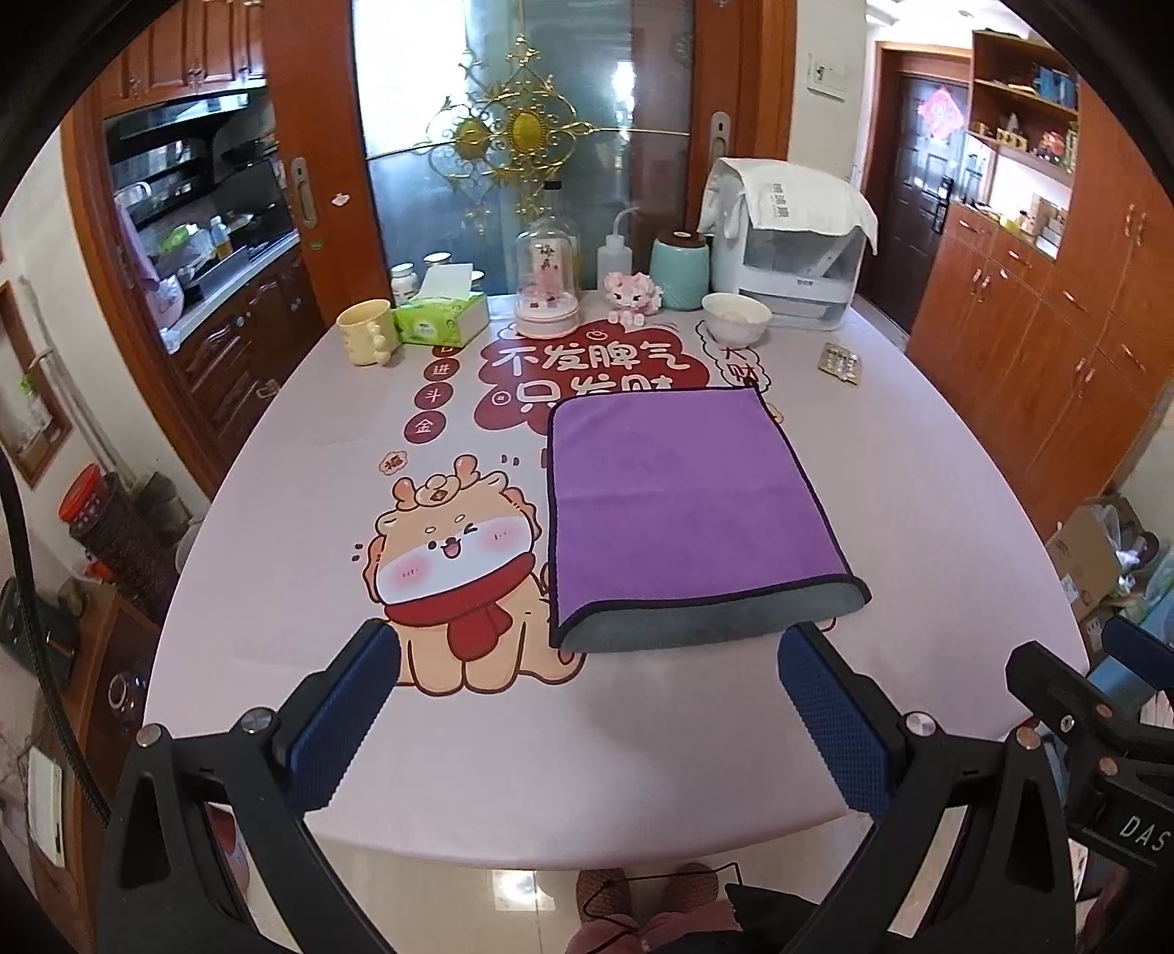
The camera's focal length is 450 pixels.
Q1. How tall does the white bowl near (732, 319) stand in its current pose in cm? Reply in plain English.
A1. As it sits, the white bowl near (732, 319) is 6.0 cm tall.

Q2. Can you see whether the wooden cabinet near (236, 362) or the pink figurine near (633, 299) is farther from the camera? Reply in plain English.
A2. Of the wooden cabinet near (236, 362) and the pink figurine near (633, 299), the one farther from the camera is the wooden cabinet.

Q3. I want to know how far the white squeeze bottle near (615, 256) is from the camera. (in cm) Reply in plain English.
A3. The picture puts the white squeeze bottle near (615, 256) at a depth of 70.1 cm.

